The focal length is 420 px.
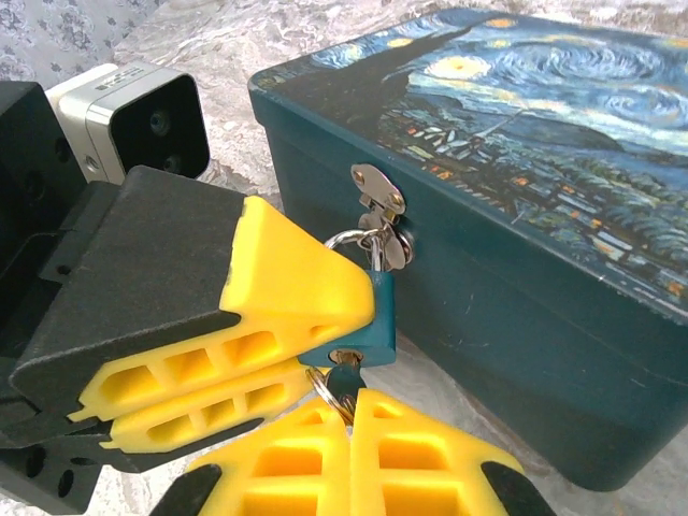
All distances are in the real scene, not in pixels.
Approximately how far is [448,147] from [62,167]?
10.4cm

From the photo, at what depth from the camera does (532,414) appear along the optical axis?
0.460ft

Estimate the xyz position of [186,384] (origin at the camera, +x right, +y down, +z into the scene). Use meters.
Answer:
(-0.034, 0.027, 0.090)

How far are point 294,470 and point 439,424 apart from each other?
0.089 ft

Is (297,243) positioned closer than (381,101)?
Yes

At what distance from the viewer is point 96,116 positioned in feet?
0.418

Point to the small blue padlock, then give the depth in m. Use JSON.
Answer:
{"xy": [380, 320], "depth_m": 0.104}

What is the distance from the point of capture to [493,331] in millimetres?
130

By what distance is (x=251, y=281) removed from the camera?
0.084 meters

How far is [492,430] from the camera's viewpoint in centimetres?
16.5

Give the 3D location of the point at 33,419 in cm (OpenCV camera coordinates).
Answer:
(-5.9, 3.0, 7.8)

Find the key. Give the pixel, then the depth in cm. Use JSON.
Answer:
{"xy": [345, 376], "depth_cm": 10.0}

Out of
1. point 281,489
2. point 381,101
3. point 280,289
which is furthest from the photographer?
point 381,101

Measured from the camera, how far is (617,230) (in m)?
0.095

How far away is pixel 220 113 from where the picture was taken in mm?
383

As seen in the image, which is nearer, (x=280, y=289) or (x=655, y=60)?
(x=280, y=289)

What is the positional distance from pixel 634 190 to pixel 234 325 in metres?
0.100

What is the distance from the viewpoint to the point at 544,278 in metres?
0.099

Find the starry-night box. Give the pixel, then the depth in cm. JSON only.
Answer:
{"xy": [517, 216], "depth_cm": 10.1}

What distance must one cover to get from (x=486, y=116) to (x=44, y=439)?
142 millimetres
